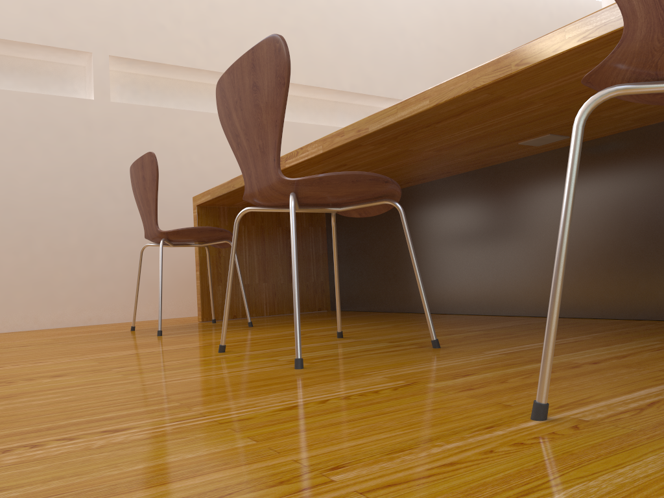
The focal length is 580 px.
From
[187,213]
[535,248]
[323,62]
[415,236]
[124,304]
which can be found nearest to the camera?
[535,248]

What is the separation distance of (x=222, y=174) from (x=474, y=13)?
270 centimetres

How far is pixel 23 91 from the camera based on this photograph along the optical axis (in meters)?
3.12

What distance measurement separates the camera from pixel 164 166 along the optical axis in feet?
10.8

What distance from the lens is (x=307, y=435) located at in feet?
2.09

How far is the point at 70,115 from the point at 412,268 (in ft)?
6.46

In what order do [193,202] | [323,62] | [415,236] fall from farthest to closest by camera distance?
[323,62]
[193,202]
[415,236]

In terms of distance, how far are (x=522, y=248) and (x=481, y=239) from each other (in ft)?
0.64

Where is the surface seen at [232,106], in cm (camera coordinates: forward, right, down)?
(138, -24, -34)

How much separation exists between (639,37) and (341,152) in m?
1.22

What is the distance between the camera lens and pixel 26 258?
9.43 feet

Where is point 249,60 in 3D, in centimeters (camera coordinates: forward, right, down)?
(127, -18, -42)

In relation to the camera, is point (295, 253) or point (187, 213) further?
point (187, 213)

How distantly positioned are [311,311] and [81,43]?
6.22 feet

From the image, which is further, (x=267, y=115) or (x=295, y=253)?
(x=267, y=115)

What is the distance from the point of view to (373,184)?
1.30 meters

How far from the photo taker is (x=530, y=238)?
6.56 ft

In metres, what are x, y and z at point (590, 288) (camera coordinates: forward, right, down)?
(1.81, 0.81, 0.13)

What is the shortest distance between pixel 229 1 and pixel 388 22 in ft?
4.11

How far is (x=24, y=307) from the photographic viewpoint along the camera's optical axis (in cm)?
286

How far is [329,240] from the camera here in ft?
10.2

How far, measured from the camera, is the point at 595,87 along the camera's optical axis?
0.68 m

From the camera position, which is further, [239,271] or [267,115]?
[239,271]
